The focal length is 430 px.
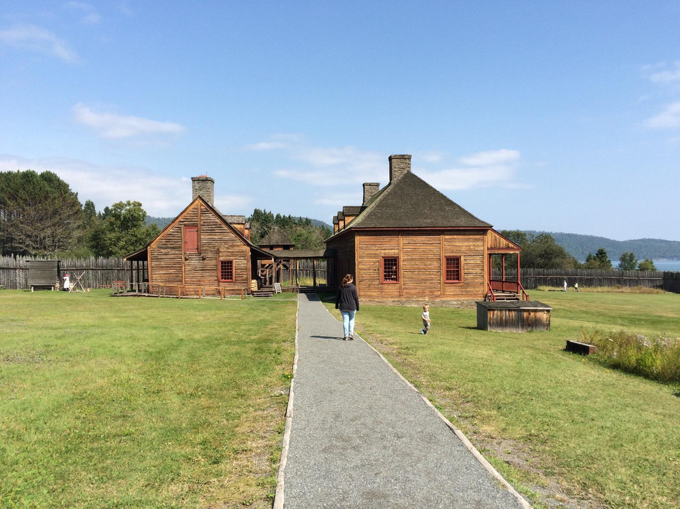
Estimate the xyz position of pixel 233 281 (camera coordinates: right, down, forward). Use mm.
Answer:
(-8026, 2060, 32188)

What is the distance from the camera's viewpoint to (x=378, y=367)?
396 inches

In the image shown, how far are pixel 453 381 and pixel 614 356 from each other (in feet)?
20.5

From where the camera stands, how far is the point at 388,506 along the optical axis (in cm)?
437

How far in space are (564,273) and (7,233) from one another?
84.6 metres

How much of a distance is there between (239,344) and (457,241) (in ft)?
63.7

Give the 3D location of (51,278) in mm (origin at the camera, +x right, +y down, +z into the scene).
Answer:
(-24270, 2042, 36062)

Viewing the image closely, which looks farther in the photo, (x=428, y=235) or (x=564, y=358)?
(x=428, y=235)

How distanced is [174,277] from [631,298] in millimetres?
38357

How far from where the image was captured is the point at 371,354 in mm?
11500

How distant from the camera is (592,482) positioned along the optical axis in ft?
16.9

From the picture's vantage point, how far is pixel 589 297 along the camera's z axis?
127 feet

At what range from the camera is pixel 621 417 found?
24.4 feet

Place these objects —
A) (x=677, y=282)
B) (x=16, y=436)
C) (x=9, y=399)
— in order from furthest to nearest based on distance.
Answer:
1. (x=677, y=282)
2. (x=9, y=399)
3. (x=16, y=436)

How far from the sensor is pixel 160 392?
8281 mm

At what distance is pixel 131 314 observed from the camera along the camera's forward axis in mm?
19203

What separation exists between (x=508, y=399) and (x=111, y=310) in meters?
18.7

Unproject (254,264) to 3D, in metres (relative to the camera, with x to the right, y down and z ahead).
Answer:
(-8.01, 0.98, 40.19)

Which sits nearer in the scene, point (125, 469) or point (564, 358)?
point (125, 469)

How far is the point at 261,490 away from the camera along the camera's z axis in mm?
4754

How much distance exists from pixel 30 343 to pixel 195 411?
6901 mm

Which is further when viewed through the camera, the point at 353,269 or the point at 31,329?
the point at 353,269

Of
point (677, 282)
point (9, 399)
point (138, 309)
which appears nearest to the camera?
point (9, 399)
